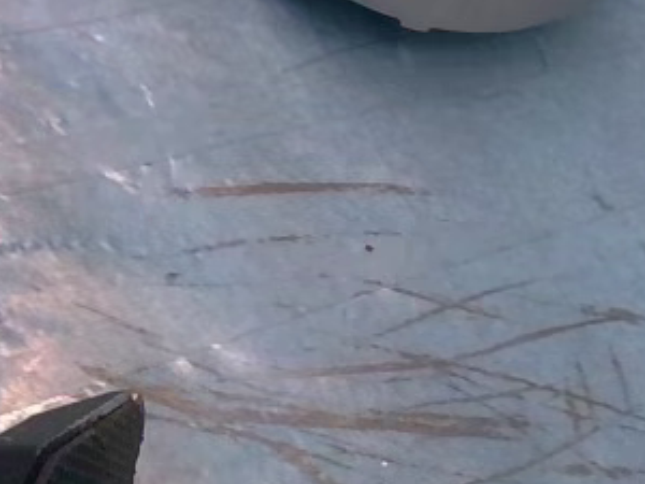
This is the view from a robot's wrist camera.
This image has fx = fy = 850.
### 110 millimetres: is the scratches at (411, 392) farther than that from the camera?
yep

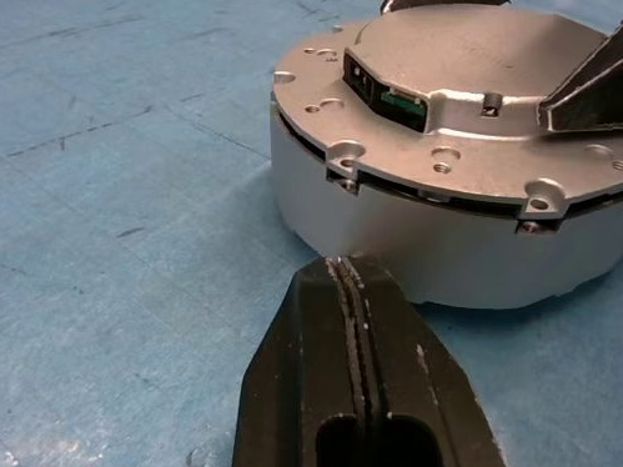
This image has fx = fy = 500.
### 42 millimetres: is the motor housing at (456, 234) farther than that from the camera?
yep

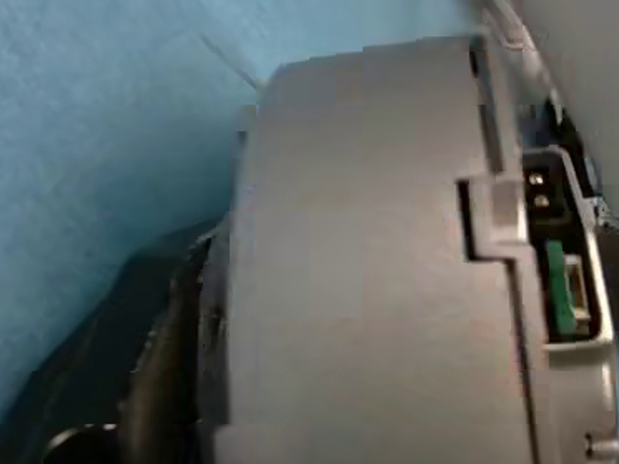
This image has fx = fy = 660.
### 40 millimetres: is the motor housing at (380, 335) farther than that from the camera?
yep

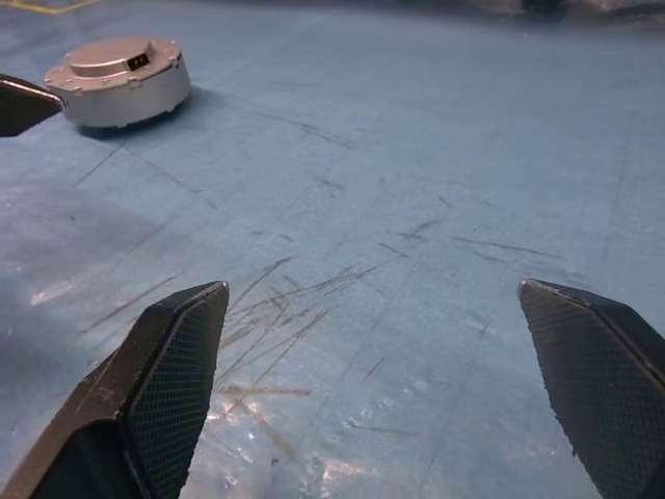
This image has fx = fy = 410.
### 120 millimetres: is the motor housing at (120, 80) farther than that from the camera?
yep

